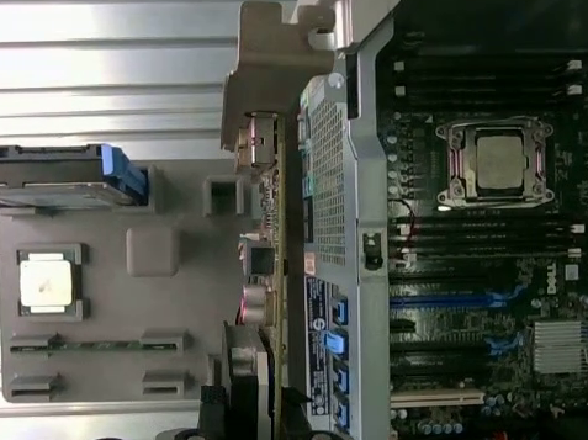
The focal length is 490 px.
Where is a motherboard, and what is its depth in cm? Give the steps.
Location: (504, 148)
Opposite edges: (500, 60), (502, 426)
Apparent span = √((502 - 500)² + (426 - 60)²) = 366 px
True span ≈ 30.9 cm
Depth = focal length × true span / apparent span = 490 × 30.9 / 366 = 41.4 cm
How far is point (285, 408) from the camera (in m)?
0.135
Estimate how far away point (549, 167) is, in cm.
41.1
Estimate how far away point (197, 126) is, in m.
0.421
